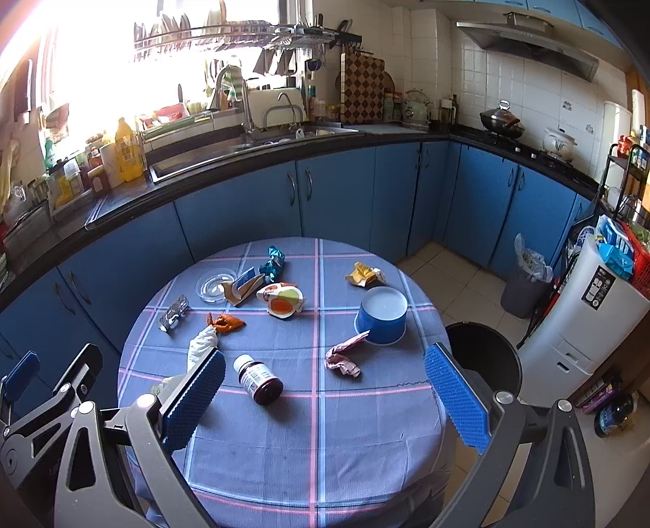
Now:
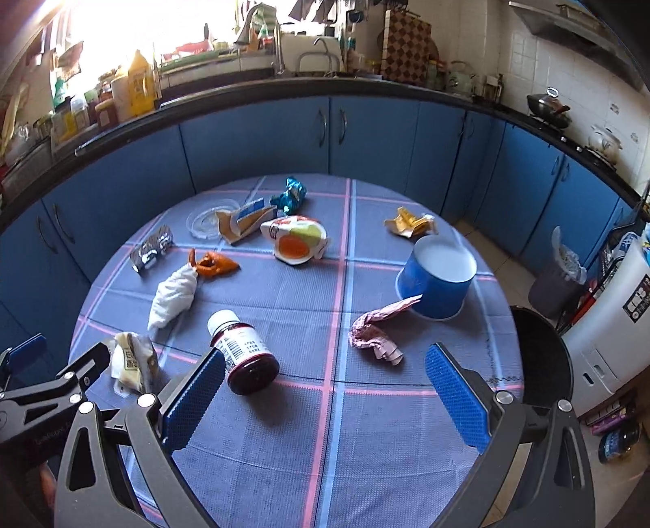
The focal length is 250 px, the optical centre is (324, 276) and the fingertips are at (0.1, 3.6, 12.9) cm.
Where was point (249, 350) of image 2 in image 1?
[265, 376]
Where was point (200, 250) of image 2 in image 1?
[212, 312]
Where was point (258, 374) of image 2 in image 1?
[271, 391]
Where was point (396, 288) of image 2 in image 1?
[354, 326]
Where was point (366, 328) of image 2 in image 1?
[333, 356]
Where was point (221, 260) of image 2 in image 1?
[231, 319]
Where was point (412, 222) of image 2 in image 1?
[365, 274]
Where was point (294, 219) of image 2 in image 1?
[279, 285]
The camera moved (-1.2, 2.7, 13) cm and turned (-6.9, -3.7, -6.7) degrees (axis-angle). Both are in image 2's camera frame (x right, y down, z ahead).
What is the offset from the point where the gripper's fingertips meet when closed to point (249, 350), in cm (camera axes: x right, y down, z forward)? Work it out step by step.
Same point in image 1: (265, 376)
Lens distortion: too large to triangulate
Depth: about 17.0 cm
Right of the camera: about -5.4 cm
Down from the camera: about 5.4 cm
Offset = (right, down, depth) - fingertips = (-5.4, 5.4, 17.0) - (0.1, 3.6, 12.9) = (-5.5, 1.8, 4.1) cm
Between the fingers? no
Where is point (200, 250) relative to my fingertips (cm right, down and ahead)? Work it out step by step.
Same point in image 1: (212, 312)
Lens distortion: small
With the camera's turn undone = (212, 312) rotated by (6.9, 3.7, 6.7) degrees = (230, 269)
Shift in x = 230 - 200 = 30 px
Pixels from centre = 230 - 324 = -94 px
Depth = (focal length * move right - pixels from centre * move ahead) / shift = (250 * (-1.2) - (-94) * 13) / 30 = (-300 - (-1222)) / 30 = 922 / 30 = 30.7 cm
Right of the camera: about -16.8 cm
Down from the camera: about -3.5 cm
Offset = (right, down, depth) - fingertips = (-16.8, -3.5, 30.7) - (0.1, 3.6, 12.9) = (-16.9, -7.1, 17.8) cm
Between the fingers? no
